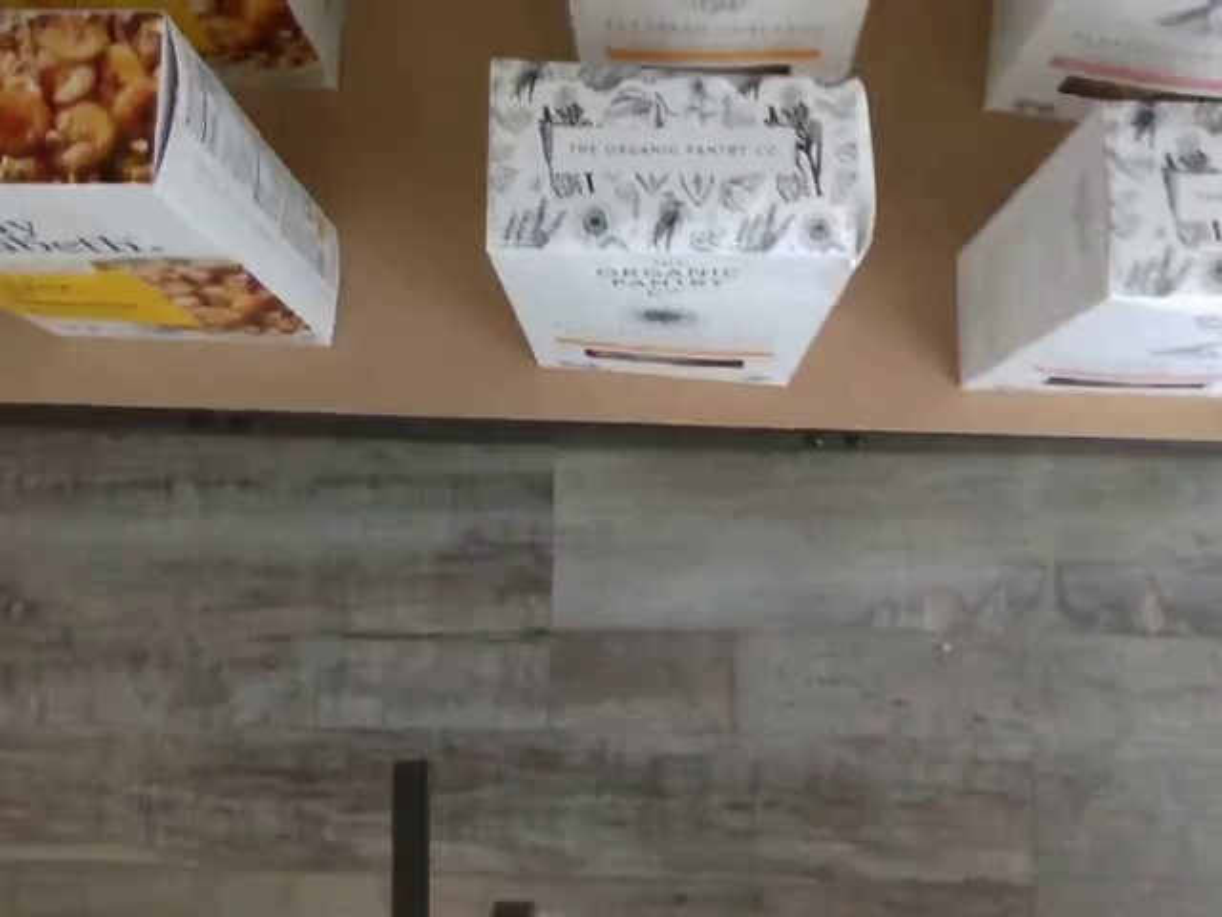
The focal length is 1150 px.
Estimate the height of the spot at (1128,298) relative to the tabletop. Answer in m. 0.18m
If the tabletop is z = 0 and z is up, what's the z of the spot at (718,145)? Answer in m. 0.19m
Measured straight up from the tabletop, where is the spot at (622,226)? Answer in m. 0.18m
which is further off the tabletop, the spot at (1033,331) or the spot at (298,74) the spot at (1033,331)
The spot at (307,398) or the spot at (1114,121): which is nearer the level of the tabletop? the spot at (307,398)
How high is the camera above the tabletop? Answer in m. 0.54m
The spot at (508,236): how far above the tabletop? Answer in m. 0.18m
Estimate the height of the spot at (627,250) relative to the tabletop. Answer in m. 0.18m
